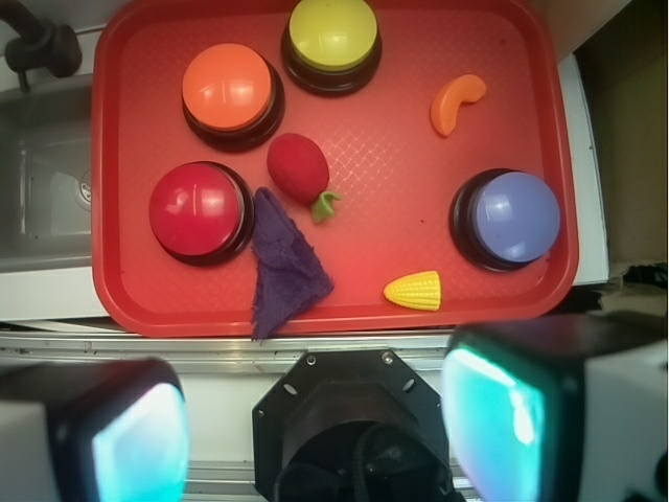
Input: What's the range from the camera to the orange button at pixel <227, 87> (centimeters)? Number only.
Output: 26.6
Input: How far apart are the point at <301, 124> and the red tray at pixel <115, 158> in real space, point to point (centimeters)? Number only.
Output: 16.7
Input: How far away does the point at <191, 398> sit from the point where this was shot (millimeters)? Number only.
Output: 287
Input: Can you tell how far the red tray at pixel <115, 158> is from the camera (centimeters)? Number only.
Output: 29.5
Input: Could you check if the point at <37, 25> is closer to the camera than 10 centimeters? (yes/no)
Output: no
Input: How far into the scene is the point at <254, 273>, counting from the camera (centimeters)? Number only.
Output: 29.3
